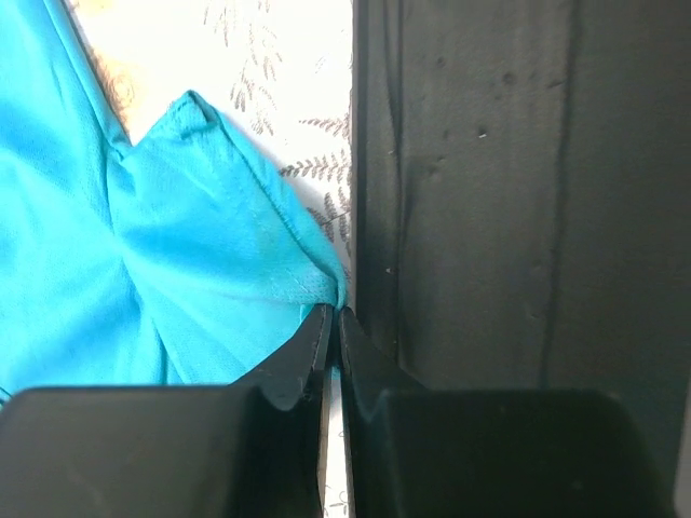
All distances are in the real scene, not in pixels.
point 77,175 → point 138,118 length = 0.040 metres
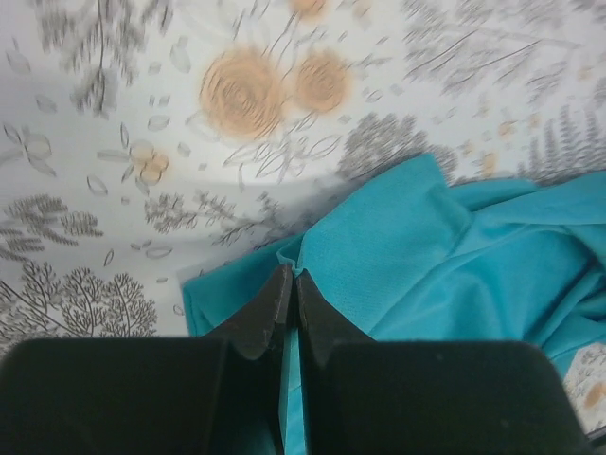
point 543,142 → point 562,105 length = 0.031 metres
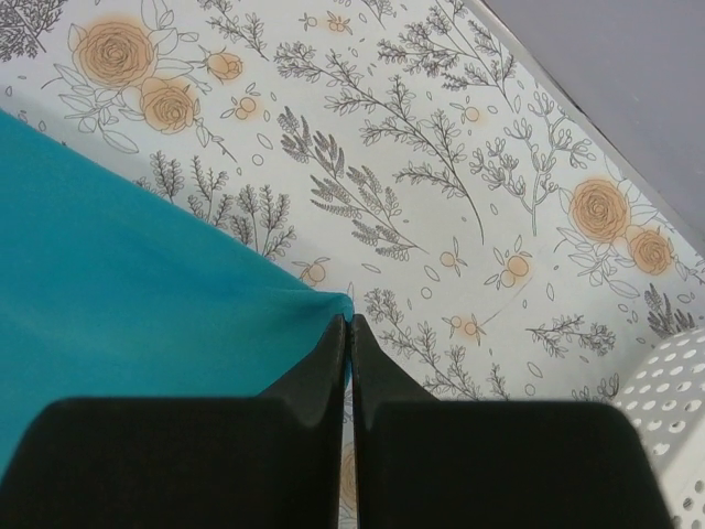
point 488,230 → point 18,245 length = 0.238 metres
